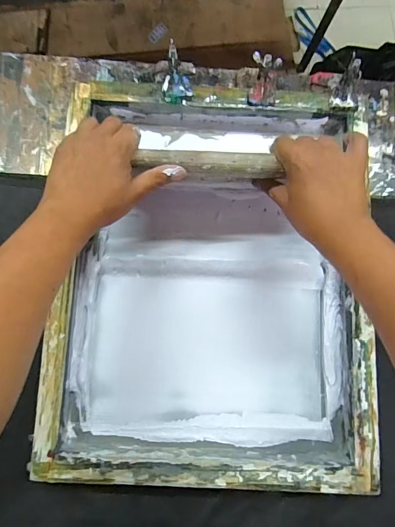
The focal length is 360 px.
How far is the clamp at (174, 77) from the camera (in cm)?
48.4
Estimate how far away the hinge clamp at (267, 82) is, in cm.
48.6
